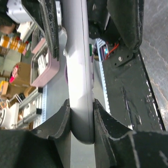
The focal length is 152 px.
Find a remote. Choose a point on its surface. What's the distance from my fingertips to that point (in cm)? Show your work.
Where the fingertips would meet: at (82, 102), depth ≈ 14.9 cm
Remote: at (78, 70), depth ≈ 11.0 cm
Ahead = object depth - fingertip depth = 11.0 - 14.9 = -3.9 cm
Right of the fingertips ≈ -0.3 cm
Down from the fingertips ≈ -2.8 cm
Straight-line distance = √(ahead² + right² + down²) = √((-3.9)² + (-0.3)² + (-2.8)²) = 4.8 cm
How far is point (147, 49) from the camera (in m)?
0.35
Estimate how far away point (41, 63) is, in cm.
74.3
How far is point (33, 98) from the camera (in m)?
0.78
